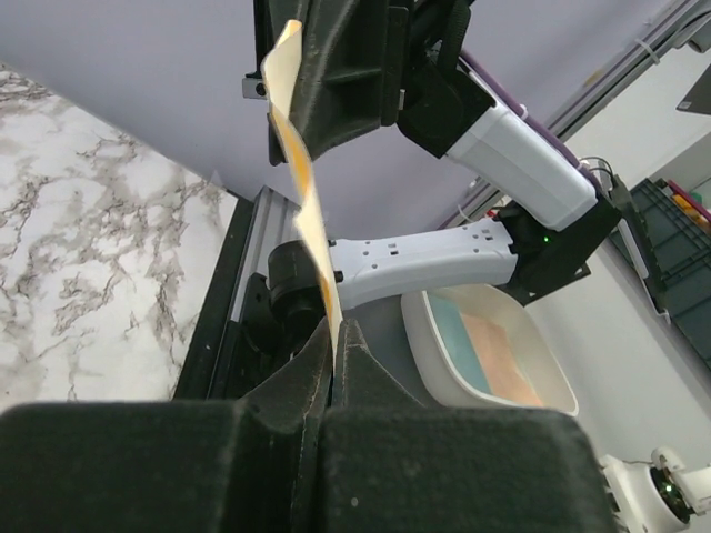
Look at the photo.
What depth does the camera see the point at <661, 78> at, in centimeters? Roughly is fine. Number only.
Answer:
214
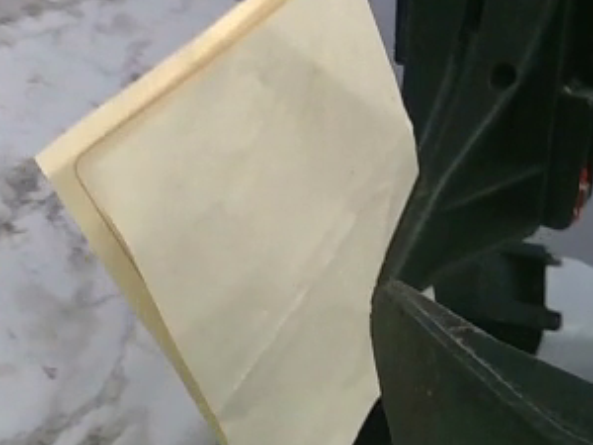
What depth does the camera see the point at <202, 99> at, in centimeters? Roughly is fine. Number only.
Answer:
17
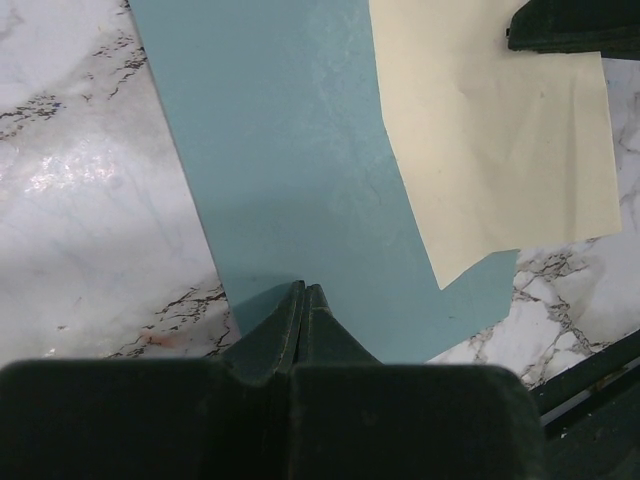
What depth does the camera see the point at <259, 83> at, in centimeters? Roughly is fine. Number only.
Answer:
14
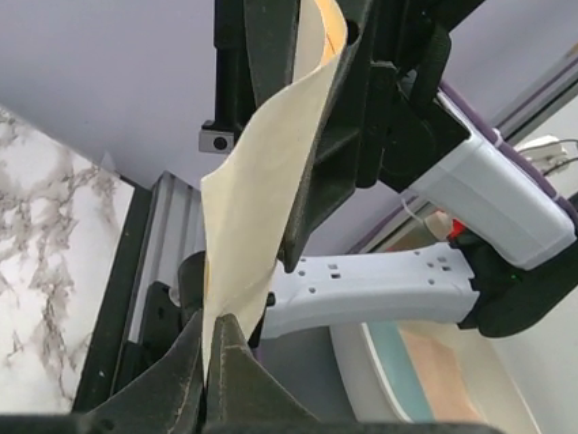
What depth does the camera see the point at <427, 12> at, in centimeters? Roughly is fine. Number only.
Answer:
29
